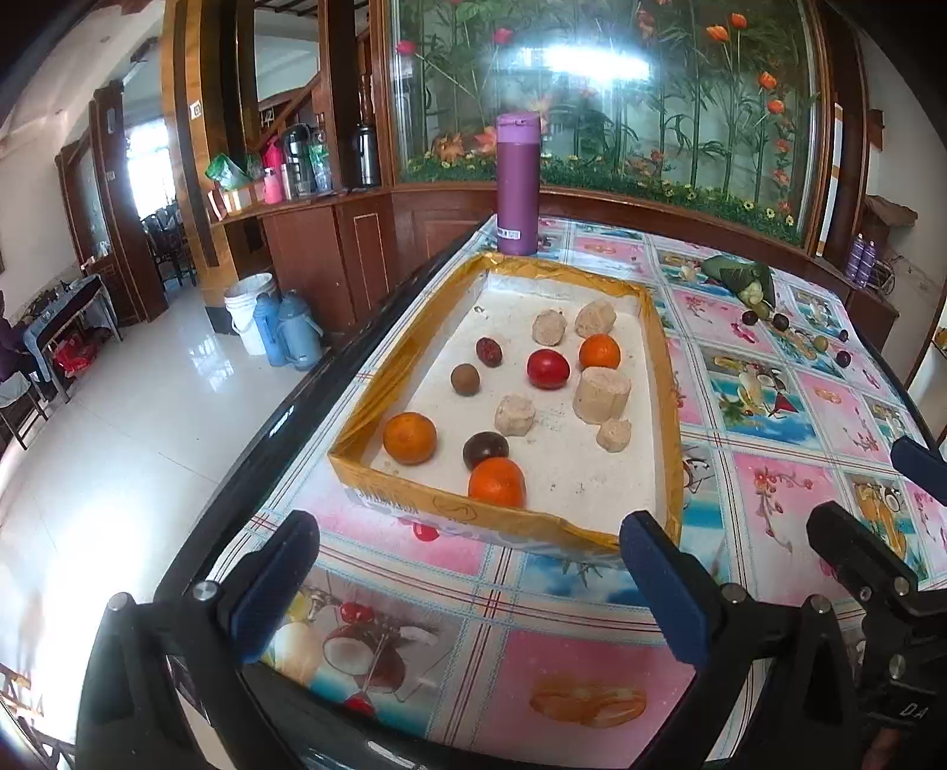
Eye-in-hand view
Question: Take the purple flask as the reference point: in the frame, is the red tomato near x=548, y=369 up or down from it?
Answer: Down

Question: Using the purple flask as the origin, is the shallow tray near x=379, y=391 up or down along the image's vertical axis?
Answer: Down

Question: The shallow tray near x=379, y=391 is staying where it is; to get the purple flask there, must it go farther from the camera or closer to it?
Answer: Closer

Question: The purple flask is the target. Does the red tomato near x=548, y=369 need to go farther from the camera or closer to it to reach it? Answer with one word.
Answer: Farther

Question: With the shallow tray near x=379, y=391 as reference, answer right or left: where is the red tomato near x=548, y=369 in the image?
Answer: Right

